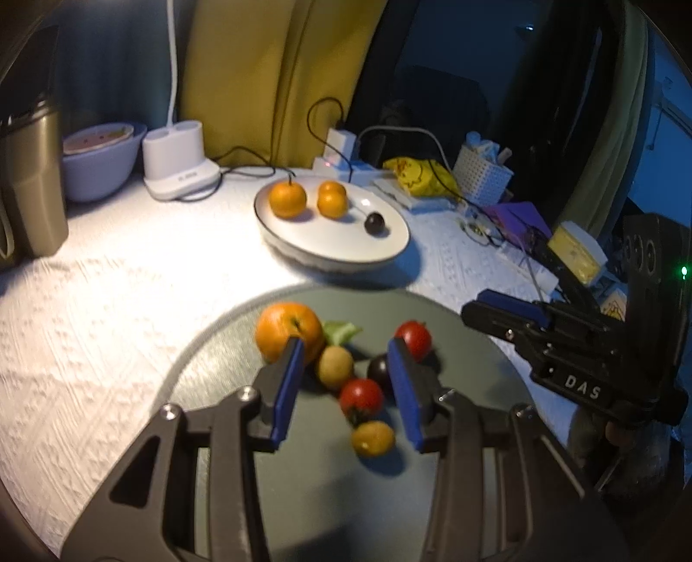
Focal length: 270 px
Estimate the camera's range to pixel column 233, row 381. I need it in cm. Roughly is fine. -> 15 cm
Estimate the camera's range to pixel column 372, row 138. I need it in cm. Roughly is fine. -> 42 cm
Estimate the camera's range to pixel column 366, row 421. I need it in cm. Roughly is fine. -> 14 cm
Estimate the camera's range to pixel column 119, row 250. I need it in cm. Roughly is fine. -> 19 cm
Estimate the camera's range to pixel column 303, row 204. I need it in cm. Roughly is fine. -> 28 cm
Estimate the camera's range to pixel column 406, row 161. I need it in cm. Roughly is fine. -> 40 cm
